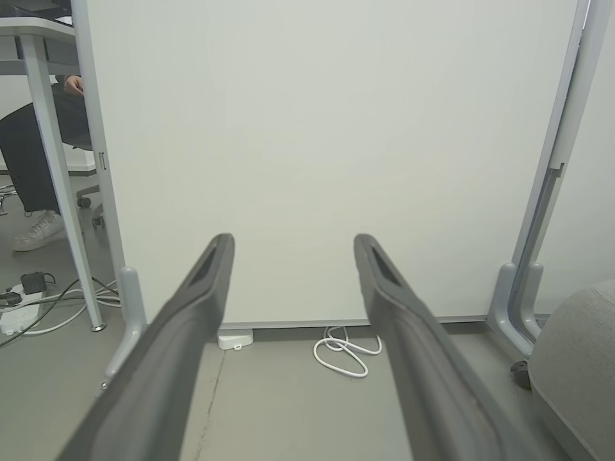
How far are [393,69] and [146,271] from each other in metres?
0.712

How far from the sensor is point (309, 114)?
63.4cm

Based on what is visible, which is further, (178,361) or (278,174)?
(278,174)

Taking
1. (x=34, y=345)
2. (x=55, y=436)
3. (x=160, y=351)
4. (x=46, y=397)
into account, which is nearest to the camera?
(x=160, y=351)

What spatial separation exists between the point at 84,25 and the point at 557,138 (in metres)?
1.018

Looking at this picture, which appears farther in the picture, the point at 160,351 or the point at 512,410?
the point at 512,410

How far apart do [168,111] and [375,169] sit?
0.448 m

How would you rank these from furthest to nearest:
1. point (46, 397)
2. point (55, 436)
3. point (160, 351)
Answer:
point (46, 397), point (55, 436), point (160, 351)

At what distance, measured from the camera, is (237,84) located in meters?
0.602

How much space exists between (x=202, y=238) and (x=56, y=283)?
807 mm

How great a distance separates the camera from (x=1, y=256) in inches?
51.42

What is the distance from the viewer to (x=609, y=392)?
0.450 metres

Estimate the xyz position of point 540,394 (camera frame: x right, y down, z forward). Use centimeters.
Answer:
(44.3, 31.3, 58.7)

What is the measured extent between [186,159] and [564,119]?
846mm

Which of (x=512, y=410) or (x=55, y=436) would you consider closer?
(x=55, y=436)

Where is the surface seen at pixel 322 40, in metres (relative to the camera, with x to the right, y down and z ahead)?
(0.030, -0.366, 0.584)

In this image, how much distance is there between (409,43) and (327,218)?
1.291ft

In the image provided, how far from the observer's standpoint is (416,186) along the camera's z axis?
0.713 metres

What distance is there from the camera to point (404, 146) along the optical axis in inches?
26.59

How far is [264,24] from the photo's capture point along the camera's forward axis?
56.6 cm

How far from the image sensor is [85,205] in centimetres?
188.2

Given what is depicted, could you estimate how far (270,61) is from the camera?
1.939ft

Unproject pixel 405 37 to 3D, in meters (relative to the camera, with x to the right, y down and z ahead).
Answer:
(0.192, -0.378, 0.593)
